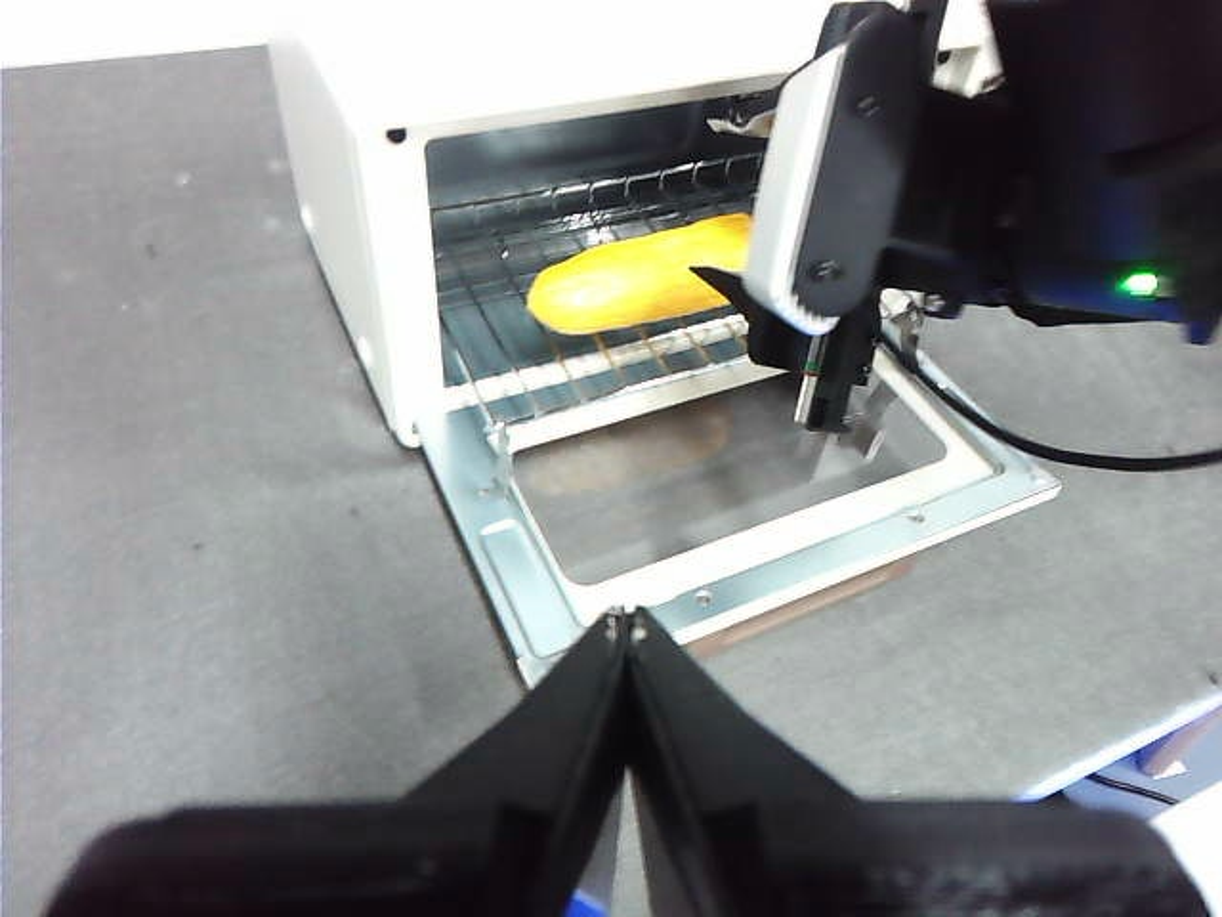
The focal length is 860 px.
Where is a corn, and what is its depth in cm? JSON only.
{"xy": [634, 281], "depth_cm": 42.0}
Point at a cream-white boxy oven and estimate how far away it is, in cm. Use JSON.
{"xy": [631, 467], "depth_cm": 48.2}
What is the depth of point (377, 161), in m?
0.323
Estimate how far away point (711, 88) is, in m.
0.361
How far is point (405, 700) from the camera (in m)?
0.382
